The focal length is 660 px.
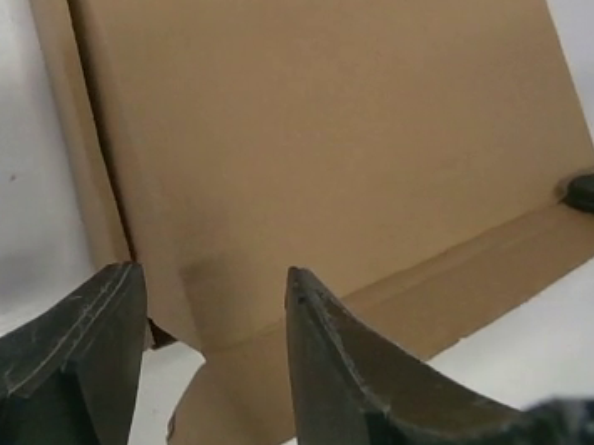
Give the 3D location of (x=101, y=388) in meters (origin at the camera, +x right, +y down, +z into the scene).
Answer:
(-0.031, 0.027, 0.103)

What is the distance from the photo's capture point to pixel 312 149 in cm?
20.2

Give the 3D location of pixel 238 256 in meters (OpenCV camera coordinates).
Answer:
(-0.017, 0.010, 0.192)

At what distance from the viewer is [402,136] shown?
0.223m

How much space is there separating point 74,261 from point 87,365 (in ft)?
0.421

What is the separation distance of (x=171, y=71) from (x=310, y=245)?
6.8 centimetres

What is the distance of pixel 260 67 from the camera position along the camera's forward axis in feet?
0.627

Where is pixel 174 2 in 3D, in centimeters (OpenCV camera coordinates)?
(-3.4, -6.1, 17.8)

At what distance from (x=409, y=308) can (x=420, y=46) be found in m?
0.089

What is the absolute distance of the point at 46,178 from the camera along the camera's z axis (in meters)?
0.204

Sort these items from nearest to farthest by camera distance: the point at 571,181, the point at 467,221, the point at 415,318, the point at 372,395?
the point at 372,395 → the point at 415,318 → the point at 467,221 → the point at 571,181

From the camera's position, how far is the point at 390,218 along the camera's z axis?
8.73 inches

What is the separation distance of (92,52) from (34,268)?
2.96 inches

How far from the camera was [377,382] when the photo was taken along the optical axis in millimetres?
87

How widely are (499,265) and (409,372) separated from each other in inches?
5.87

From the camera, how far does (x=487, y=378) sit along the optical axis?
0.351m

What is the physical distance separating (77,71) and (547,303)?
294mm

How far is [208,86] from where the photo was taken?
0.183 m

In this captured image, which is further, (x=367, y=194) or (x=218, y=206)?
(x=367, y=194)

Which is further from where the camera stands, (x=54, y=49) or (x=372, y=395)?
(x=54, y=49)

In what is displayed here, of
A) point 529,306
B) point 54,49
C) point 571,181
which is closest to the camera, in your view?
point 54,49

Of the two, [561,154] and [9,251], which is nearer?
[9,251]

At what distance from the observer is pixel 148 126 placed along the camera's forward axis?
0.175 m
